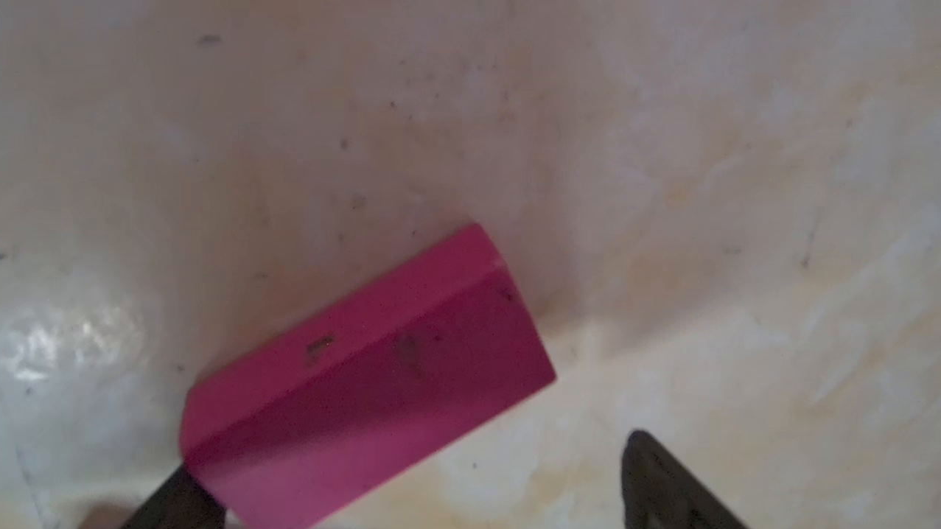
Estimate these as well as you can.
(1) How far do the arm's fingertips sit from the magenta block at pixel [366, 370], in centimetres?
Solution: 2.8 centimetres
